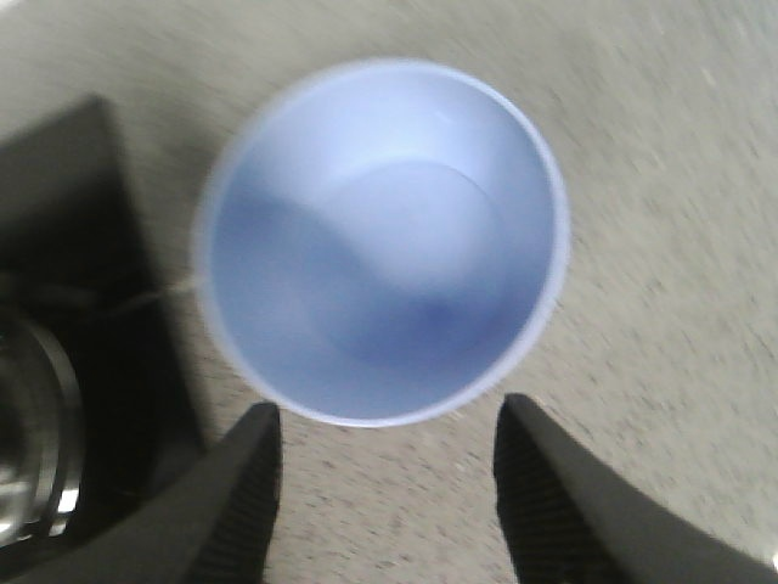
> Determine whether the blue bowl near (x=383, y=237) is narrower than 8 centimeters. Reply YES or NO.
NO
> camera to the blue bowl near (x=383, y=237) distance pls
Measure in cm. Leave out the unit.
30.2
